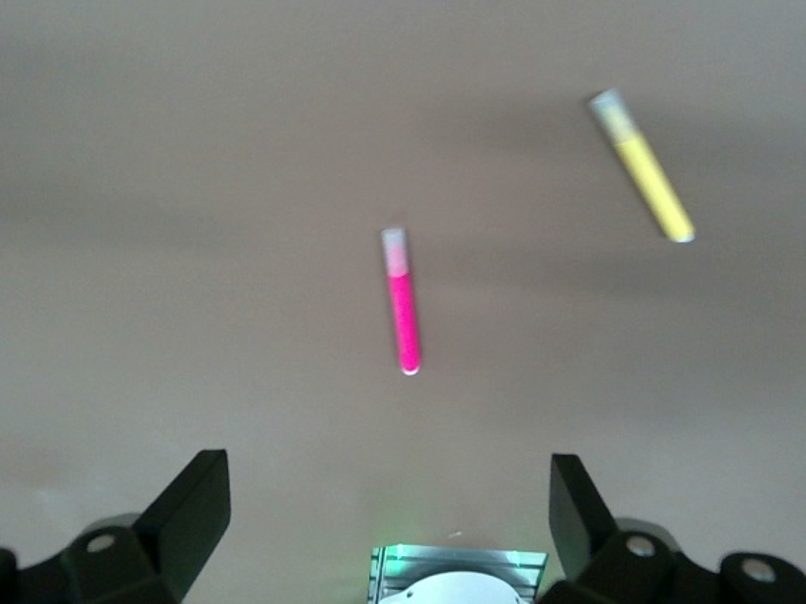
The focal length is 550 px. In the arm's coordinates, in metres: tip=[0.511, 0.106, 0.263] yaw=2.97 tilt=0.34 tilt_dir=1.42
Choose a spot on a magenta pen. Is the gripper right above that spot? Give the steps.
Magenta pen: pixel (393, 237)
Going straight down, the gripper lands at: (408, 192)
Offset right in the picture ≈ -0.012 m
Offset up in the picture ≈ -0.035 m
Picture right, in the arm's axes = (cos(yaw), sin(yaw)) = (cos(2.97), sin(2.97)) = (-0.985, 0.171)
Picture up, in the arm's axes = (-sin(yaw), cos(yaw)) = (-0.171, -0.985)
Move = offset right * picture right + offset up * picture up = -0.012 * (-0.985, 0.171) + (-0.035) * (-0.171, -0.985) = (0.018, 0.032) m
Target = tip + move = (0.511, 0.106) + (0.018, 0.032) = (0.529, 0.138) m
Length of the move = sqrt(0.018^2 + 0.032^2) = 0.037 m
Lined up (within 0.02 m)? 0.037 >= 0.02, so no
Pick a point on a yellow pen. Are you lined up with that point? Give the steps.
Yellow pen: pixel (606, 104)
Going straight down, the gripper lands at: (408, 192)
Offset right in the picture ≈ 0.135 m
Offset up in the picture ≈ 0.062 m
Picture right, in the arm's axes = (cos(yaw), sin(yaw)) = (cos(2.97), sin(2.97)) = (-0.985, 0.171)
Picture up, in the arm's axes = (-sin(yaw), cos(yaw)) = (-0.171, -0.985)
Move = offset right * picture right + offset up * picture up = 0.135 * (-0.985, 0.171) + 0.062 * (-0.171, -0.985) = (-0.144, -0.038) m
Target = tip + move = (0.511, 0.106) + (-0.144, -0.038) = (0.367, 0.068) m
Length of the move = sqrt((-0.144)^2 + (-0.038)^2) = 0.149 m
Lined up (within 0.02 m)? 0.149 >= 0.02, so no
